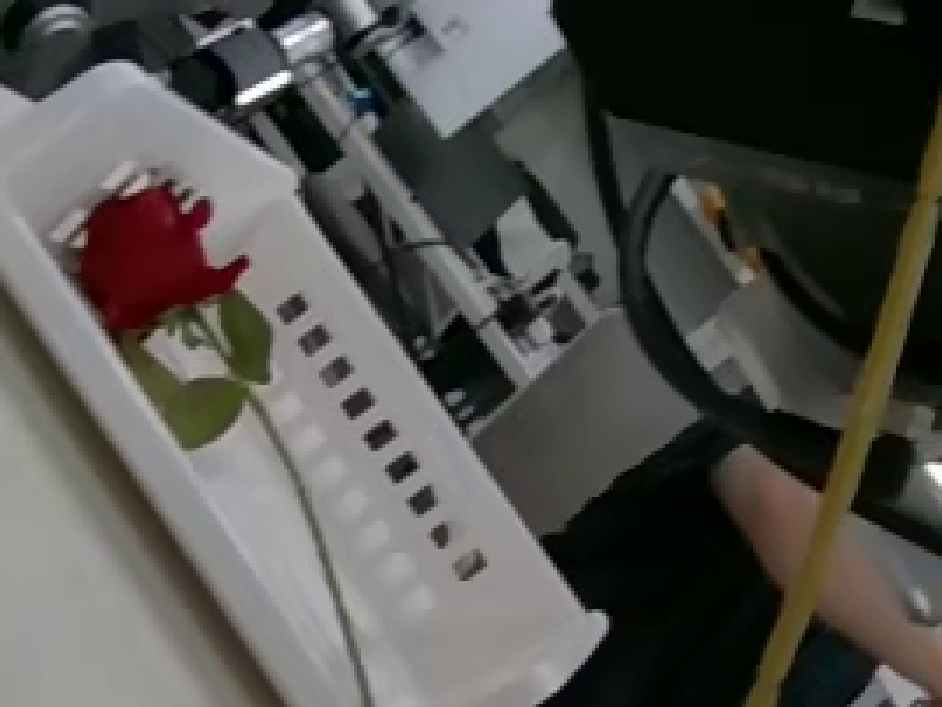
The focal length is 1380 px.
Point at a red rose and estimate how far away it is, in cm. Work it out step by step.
Pixel: (131, 260)
Edge pixels: (129, 193), (177, 305)
Span in the image = √((177 - 129)² + (305 - 193)²) = 122 px
Physical span ≈ 6.5 cm
Distance from the camera = focal length · physical span / span in the image = 1380 · 6.5 / 122 = 73.5 cm
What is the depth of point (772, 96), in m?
0.18
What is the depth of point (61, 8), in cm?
196.4
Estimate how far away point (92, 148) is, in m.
0.68
